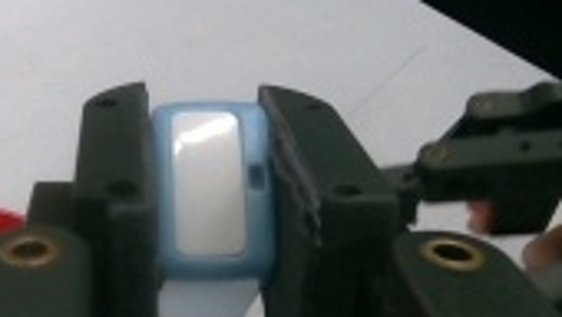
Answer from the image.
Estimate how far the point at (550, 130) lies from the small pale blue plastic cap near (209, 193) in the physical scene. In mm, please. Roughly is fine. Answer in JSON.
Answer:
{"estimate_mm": 142}
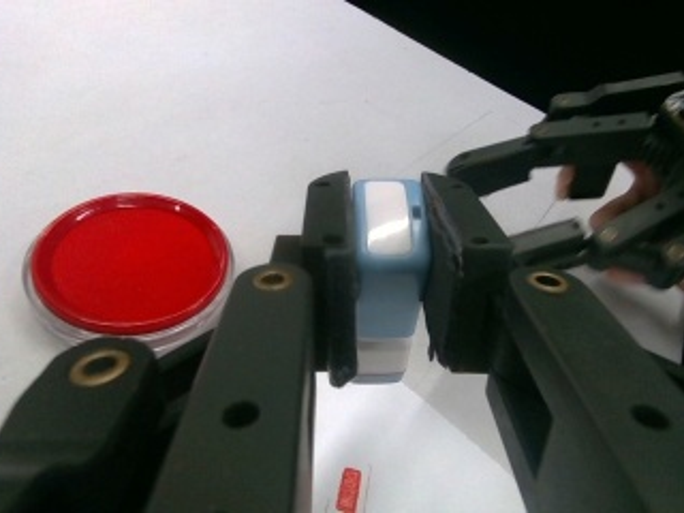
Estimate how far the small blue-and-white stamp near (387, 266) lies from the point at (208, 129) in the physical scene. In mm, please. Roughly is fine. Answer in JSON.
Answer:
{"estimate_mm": 229}
